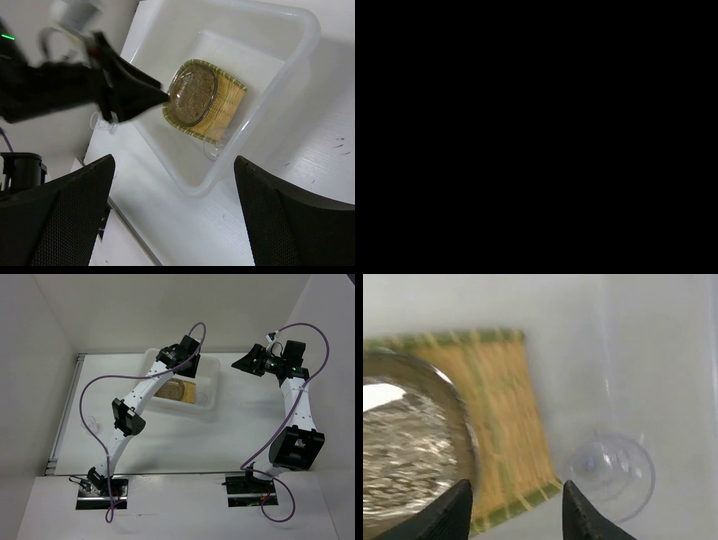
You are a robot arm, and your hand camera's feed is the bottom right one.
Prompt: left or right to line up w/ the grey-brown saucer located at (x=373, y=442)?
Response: left

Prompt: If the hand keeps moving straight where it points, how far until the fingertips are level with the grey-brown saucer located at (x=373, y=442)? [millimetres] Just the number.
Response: 111

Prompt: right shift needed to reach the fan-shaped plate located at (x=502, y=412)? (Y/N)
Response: N

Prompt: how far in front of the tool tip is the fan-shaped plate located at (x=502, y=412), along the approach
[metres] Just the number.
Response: 0.133

